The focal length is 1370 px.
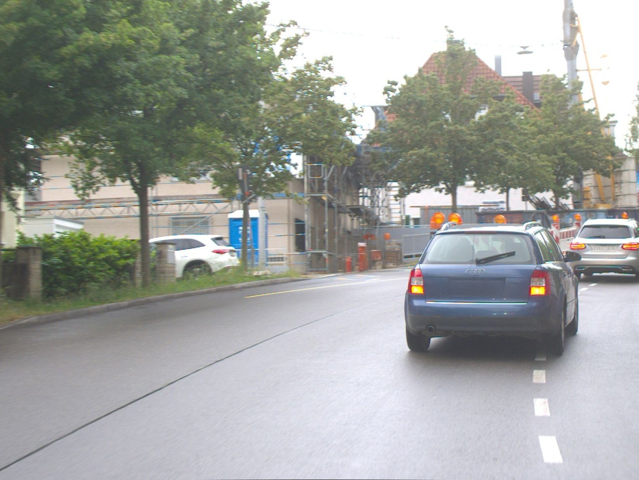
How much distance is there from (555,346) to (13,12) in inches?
378

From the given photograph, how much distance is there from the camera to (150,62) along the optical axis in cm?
2278

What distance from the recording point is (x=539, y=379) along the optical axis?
43.9ft

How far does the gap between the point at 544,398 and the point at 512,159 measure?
39446 millimetres

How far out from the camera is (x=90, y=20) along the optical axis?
20.4m

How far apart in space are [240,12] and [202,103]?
2.96m

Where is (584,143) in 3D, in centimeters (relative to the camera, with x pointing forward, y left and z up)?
(6085, -1178, 427)

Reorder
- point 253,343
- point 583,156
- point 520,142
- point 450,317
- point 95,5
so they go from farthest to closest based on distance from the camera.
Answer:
1. point 583,156
2. point 520,142
3. point 95,5
4. point 253,343
5. point 450,317

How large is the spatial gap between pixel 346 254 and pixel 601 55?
2153 cm

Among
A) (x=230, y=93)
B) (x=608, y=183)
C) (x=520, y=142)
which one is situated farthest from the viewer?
(x=608, y=183)

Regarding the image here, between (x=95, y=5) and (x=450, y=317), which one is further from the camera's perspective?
(x=95, y=5)

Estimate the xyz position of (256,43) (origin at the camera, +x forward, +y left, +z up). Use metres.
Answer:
(29.22, 1.35, 4.16)

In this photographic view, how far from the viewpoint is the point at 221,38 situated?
28333 millimetres

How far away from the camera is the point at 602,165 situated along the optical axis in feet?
199

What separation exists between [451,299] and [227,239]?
27229mm

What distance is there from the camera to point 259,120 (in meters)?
33.1

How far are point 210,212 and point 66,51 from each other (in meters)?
28.8

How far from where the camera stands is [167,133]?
27.8 metres

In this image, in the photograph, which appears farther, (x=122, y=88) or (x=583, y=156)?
(x=583, y=156)

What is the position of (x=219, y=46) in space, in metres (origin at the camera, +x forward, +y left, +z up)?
(27.65, 2.01, 3.88)

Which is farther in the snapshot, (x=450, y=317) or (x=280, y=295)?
(x=280, y=295)

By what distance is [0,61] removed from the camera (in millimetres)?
19766

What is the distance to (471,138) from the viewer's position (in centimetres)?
5004
